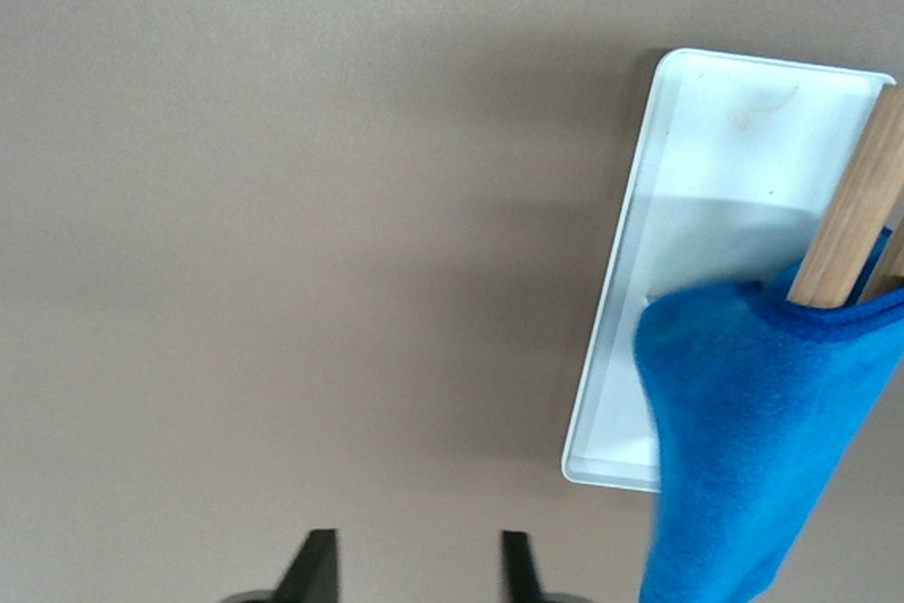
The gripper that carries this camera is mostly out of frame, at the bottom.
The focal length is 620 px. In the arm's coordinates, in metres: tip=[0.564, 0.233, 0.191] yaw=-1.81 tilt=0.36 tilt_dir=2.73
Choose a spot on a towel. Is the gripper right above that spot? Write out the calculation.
Towel: at (762, 383)
Where the gripper would land: (457, 317)
Offset right in the picture ≈ 0.111 m
Offset up in the picture ≈ 0.028 m, ignoring height (the point only appears below the landing spot because of the viewpoint)
Picture right, in the arm's axes = (cos(yaw), sin(yaw)) = (cos(-1.81), sin(-1.81)) = (-0.237, -0.972)
Picture up, in the arm's axes = (-sin(yaw), cos(yaw)) = (0.972, -0.237)
Move = offset right × picture right + offset up × picture up = 0.111 × (-0.237, -0.972) + 0.028 × (0.972, -0.237) = (0.001, -0.115) m
New position = tip + move = (0.564, 0.233) + (0.001, -0.115) = (0.565, 0.118) m
Length of the move = √(0.001² + (-0.115)²) = 0.115 m
Lined up (within 0.02 m)? 0.115 ≥ 0.02, so no
